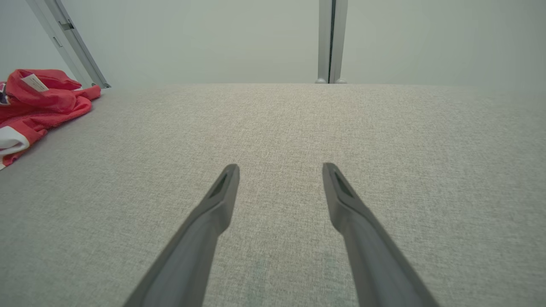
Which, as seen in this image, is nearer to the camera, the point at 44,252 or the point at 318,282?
the point at 318,282

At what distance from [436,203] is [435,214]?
0.037 ft

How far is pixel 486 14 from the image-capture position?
19.73 inches

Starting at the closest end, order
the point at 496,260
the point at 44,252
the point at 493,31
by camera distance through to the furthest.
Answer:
the point at 496,260 < the point at 44,252 < the point at 493,31

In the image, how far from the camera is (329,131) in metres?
0.245

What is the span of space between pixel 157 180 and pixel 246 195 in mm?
100

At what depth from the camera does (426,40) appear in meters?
0.573

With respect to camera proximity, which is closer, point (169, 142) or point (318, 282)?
point (318, 282)

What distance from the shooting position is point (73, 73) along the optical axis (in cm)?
78.3

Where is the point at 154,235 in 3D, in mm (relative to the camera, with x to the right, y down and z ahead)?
(-97, 68, 170)

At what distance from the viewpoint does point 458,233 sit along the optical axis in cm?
14.5

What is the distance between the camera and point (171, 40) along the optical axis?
749 millimetres

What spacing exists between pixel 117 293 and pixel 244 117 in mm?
221

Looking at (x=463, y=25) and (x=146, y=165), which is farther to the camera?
(x=463, y=25)

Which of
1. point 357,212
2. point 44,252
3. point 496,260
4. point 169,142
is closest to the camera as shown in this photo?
point 357,212

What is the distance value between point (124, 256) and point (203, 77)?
77.1cm

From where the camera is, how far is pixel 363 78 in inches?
26.60

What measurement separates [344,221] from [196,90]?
398mm

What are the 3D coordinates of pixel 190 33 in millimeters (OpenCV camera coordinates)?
(-285, -415, 717)

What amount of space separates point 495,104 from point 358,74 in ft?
1.469

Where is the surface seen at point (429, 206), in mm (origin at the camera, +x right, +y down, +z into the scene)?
(123, 42, 163)

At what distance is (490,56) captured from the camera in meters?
0.555

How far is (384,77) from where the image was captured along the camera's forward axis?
662mm
